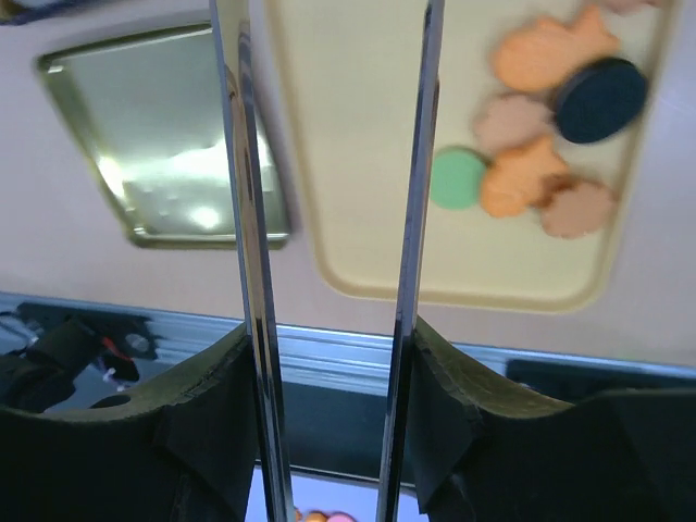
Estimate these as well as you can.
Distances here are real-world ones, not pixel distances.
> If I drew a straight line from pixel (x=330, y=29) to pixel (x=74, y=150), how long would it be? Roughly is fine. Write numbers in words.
twenty-five centimetres
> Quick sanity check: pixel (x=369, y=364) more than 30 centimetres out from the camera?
yes
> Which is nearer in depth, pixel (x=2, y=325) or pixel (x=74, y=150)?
pixel (x=74, y=150)
